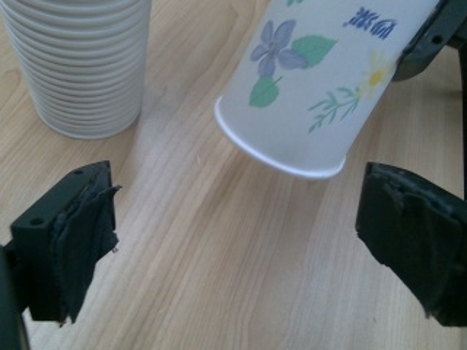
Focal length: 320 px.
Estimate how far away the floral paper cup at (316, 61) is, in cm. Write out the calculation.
Real size ~ 4.9 cm
Endpoints: (258, 28), (378, 97)
Size in the image = sqrt((378 - 258)**2 + (97 - 28)**2) = 138 px
Distance from the camera = focal length * real size / size in the image = 320 * 4.9 / 138 = 11.4 cm
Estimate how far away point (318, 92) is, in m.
0.107
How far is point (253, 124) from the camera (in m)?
0.117
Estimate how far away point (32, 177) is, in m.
0.188
